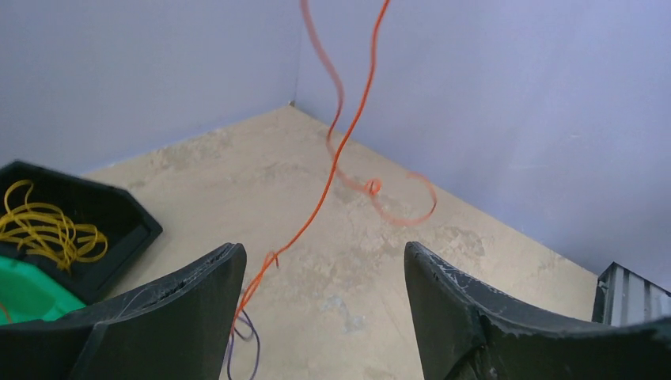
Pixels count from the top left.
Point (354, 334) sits 39.6 centimetres from the camera.
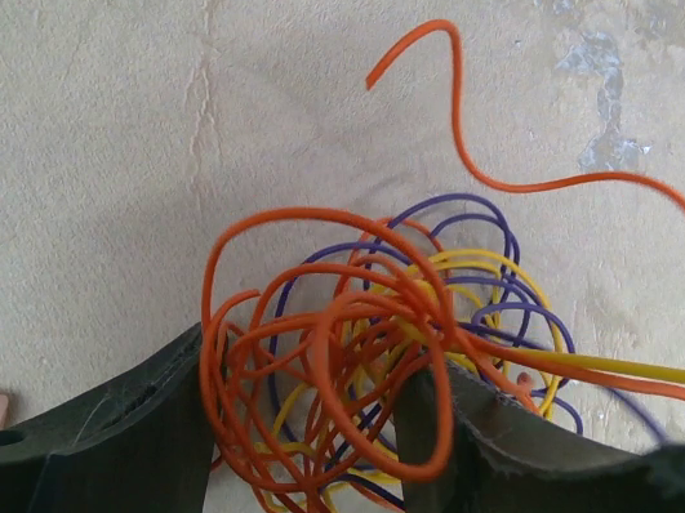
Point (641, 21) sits 21.6 centimetres from the camera.
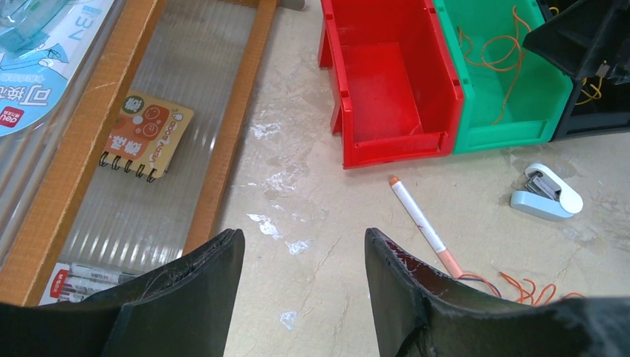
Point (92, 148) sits 18.0 centimetres from the camera.
